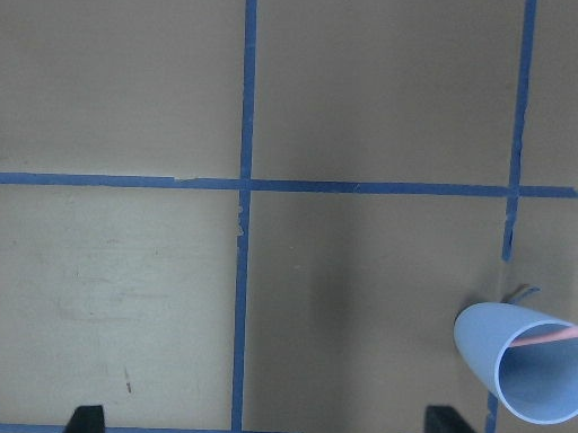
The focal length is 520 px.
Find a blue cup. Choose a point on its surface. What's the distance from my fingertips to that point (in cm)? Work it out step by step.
Where the fingertips would meet: pixel (260, 417), depth ≈ 16.0 cm
Blue cup: pixel (531, 378), depth ≈ 43.6 cm
Ahead = object depth - fingertip depth = 43.6 - 16.0 = 27.6 cm
Right of the fingertips ≈ 24.7 cm
Down from the fingertips ≈ 6.8 cm
Distance = sqrt(ahead^2 + right^2 + down^2) = sqrt(27.6^2 + 24.7^2 + 6.8^2) = 37.7 cm
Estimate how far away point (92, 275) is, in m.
0.485
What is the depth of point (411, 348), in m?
0.490
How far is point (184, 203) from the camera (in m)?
0.476
